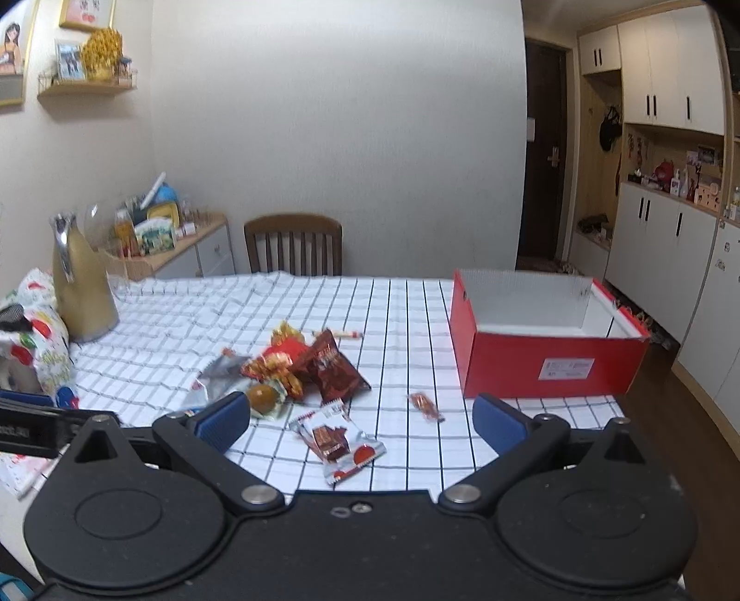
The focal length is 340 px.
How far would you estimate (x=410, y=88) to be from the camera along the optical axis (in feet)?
3.781

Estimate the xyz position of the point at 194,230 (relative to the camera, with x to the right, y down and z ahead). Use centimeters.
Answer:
(-67.4, -33.9, 123.2)

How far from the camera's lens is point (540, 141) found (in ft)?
8.390

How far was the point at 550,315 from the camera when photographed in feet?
1.945

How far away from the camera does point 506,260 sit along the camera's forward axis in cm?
147.3

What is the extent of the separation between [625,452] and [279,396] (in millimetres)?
424

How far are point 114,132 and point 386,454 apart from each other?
1479mm

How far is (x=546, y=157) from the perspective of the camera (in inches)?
103.15

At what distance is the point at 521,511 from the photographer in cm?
4.9

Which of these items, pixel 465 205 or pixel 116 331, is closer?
pixel 116 331

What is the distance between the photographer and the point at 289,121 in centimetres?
122.7

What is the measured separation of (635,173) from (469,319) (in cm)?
256.9

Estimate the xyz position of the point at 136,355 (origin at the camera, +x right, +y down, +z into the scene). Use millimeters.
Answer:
(-433, 77, 552)

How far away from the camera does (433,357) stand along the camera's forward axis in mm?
542

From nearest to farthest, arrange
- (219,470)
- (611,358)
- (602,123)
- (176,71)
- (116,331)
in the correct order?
1. (219,470)
2. (611,358)
3. (116,331)
4. (176,71)
5. (602,123)

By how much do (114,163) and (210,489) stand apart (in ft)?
4.869

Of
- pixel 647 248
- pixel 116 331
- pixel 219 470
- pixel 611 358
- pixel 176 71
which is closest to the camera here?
pixel 219 470

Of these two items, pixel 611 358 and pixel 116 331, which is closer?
pixel 611 358

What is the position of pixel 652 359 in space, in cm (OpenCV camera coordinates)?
(184.7, 28.3, 160.7)

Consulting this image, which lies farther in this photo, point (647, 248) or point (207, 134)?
point (647, 248)

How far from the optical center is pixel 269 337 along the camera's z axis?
60.6 cm

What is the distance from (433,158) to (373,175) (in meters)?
0.258

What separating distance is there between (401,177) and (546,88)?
235.6cm
